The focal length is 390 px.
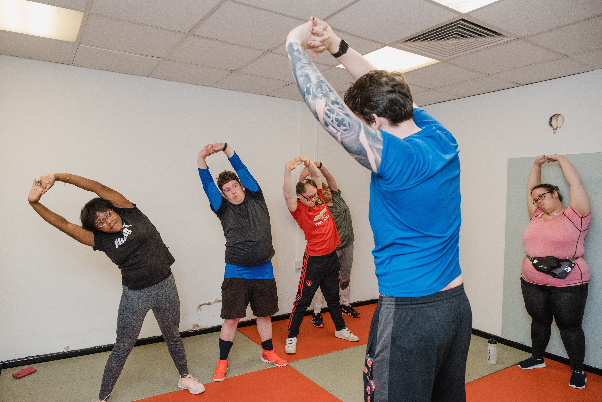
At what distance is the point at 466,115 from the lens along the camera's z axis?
14.2 feet

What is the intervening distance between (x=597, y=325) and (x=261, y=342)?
9.35 feet

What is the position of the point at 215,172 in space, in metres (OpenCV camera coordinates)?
(-0.88, -0.29, 4.01)

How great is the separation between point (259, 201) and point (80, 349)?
202 cm

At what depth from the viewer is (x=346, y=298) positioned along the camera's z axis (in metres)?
4.66

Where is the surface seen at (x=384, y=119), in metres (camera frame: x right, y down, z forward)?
(0.23, -0.22, 1.06)

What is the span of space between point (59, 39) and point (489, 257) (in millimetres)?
4339

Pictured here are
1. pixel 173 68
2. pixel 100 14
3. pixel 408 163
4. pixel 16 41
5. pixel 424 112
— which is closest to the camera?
pixel 408 163

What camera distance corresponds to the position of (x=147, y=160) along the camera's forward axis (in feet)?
12.1

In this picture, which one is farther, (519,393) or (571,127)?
(571,127)

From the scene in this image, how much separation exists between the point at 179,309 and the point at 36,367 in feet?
4.65

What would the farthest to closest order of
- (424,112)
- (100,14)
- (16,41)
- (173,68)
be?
(173,68) > (16,41) > (100,14) > (424,112)

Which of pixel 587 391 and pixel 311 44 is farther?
pixel 587 391

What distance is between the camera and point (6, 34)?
107 inches

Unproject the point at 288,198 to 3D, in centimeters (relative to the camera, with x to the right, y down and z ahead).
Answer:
(-11, -2, 348)

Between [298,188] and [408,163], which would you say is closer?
[408,163]

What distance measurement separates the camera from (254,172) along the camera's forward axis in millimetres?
4270

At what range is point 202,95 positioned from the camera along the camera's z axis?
13.0 ft

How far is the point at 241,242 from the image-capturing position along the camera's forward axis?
315cm

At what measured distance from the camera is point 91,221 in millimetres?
2508

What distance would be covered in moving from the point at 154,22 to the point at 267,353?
2.66m

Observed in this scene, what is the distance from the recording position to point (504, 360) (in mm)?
3510

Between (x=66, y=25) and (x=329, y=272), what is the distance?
286cm
